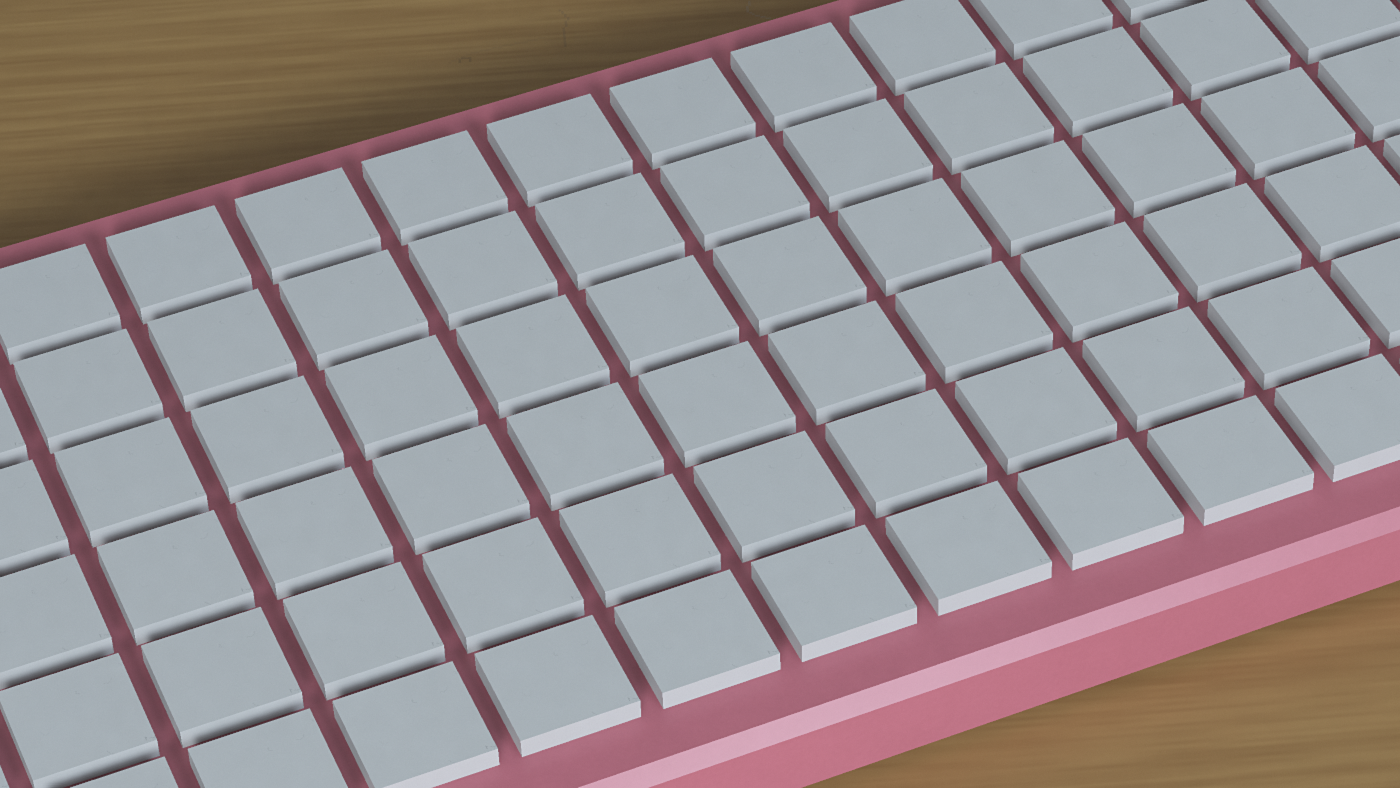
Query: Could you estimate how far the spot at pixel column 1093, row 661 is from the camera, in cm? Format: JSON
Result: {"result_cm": 55}
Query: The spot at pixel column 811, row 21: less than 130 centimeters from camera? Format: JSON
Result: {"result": true}
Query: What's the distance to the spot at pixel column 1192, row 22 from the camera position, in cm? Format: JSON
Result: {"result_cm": 62}
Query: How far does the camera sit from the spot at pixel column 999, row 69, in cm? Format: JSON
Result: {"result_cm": 62}
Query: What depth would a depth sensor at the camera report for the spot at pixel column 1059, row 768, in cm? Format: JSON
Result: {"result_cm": 55}
